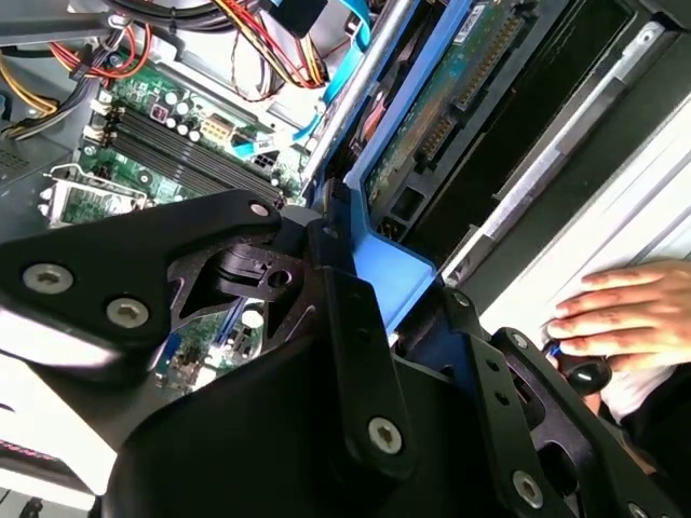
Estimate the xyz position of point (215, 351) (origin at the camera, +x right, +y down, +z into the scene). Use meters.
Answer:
(-0.128, 0.094, 0.425)

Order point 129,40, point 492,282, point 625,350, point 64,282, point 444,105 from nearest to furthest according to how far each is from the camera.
point 64,282 < point 444,105 < point 492,282 < point 129,40 < point 625,350

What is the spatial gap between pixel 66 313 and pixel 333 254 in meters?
0.065

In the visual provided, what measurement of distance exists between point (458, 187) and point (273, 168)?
219mm

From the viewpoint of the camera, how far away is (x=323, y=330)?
84 mm

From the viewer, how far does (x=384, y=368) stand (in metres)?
0.078

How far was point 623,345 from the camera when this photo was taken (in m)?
0.373

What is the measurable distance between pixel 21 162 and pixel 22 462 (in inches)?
7.96

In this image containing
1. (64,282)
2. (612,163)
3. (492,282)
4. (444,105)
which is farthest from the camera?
(492,282)

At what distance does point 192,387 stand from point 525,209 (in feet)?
1.157

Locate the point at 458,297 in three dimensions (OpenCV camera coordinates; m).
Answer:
(0.035, 0.013, 0.132)

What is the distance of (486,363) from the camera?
0.318 feet

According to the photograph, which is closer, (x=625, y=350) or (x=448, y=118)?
(x=448, y=118)

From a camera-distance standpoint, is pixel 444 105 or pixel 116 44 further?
pixel 116 44

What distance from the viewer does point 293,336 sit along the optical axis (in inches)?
3.87

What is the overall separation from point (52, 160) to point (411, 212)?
303mm

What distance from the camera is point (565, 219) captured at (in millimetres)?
178

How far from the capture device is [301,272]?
119 millimetres

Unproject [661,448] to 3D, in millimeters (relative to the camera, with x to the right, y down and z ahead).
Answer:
(521, 315, 693)

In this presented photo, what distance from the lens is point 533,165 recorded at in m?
0.173

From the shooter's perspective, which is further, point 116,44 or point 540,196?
point 116,44

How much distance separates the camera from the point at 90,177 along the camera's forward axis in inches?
12.72

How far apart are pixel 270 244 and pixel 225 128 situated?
220mm
